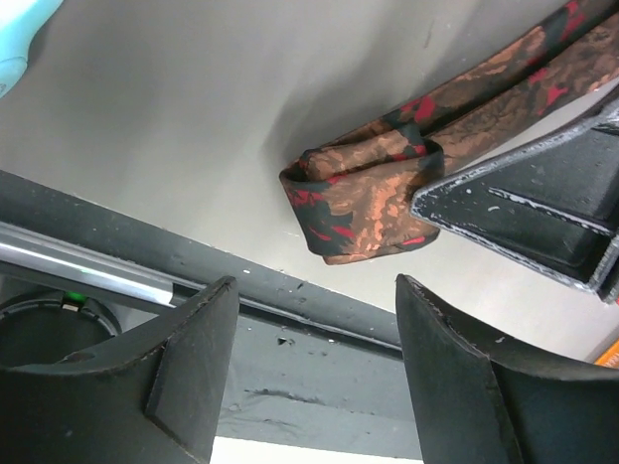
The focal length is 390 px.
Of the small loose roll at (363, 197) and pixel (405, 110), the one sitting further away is pixel (405, 110).
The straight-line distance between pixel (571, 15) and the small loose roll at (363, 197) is 0.171 m.
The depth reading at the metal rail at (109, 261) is 0.233 m.
